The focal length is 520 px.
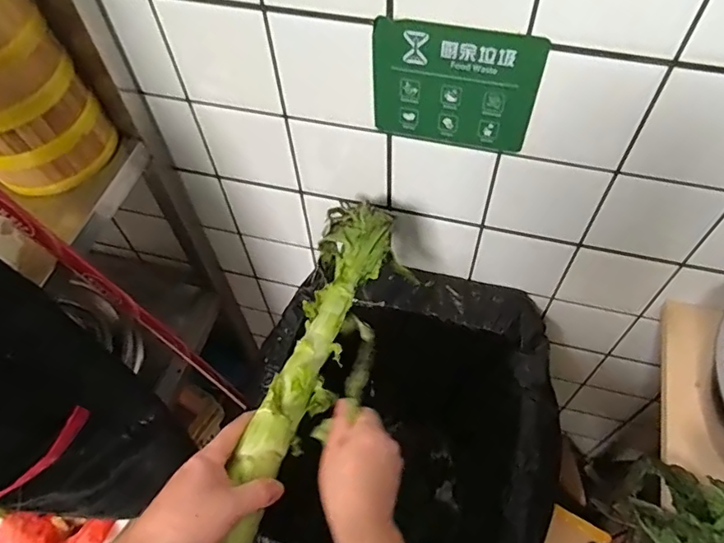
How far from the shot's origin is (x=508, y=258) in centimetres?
85.6

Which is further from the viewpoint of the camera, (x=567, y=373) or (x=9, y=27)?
(x=567, y=373)

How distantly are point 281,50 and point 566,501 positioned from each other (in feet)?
3.81

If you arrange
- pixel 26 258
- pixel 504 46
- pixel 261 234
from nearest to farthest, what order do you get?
1. pixel 504 46
2. pixel 26 258
3. pixel 261 234

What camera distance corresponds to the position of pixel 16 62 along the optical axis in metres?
0.63

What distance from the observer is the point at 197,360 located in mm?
949

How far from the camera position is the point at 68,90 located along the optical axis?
690mm

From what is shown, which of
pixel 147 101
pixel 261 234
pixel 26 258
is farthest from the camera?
pixel 261 234

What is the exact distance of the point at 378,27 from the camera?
602 mm

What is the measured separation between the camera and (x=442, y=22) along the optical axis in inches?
22.94

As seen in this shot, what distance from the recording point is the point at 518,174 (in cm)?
71.3

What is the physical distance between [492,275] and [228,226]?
0.50 meters

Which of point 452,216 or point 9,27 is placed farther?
point 452,216

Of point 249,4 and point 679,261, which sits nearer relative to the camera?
point 249,4

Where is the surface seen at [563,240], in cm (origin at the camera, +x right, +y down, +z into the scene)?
(30.8, -4.5, 78.4)

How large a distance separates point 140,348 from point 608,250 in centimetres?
83.7

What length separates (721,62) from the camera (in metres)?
0.53

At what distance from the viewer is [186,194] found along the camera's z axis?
37.45 inches

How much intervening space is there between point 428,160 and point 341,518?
48.7 centimetres

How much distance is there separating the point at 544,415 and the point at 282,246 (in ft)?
1.88

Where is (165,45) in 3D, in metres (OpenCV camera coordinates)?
(-0.261, -0.299, 0.728)

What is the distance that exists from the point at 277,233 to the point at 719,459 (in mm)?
798

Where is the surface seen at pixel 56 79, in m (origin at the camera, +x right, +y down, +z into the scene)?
(-0.376, -0.234, 0.670)
